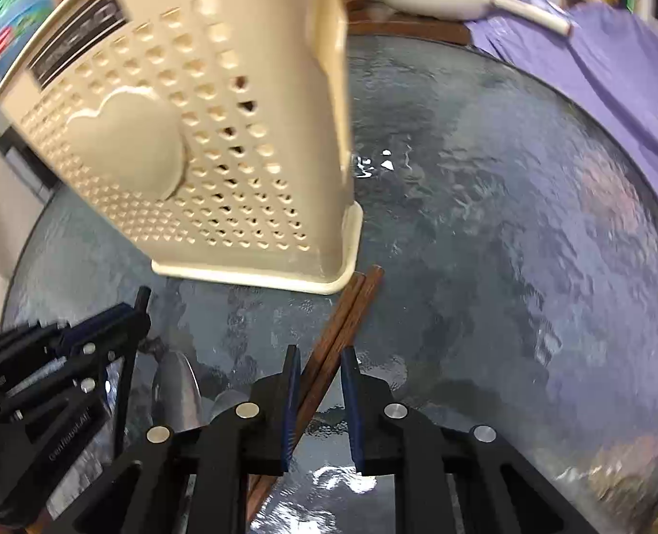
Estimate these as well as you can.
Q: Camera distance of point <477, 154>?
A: 19.4 centimetres.
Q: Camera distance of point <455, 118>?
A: 22.3 centimetres.
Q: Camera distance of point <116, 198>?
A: 10.4 centimetres.
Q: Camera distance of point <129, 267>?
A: 18.3 centimetres.
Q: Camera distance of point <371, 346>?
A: 13.4 centimetres.
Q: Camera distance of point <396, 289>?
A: 14.7 centimetres.
